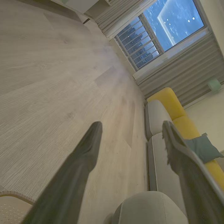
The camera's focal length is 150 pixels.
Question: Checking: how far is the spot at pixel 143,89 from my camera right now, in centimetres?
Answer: 376 centimetres.

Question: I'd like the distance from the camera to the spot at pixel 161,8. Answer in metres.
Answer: 3.13 metres.

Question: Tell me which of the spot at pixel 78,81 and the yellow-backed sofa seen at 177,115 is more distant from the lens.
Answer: The yellow-backed sofa seen at 177,115.

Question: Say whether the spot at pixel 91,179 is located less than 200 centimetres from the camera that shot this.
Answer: Yes.

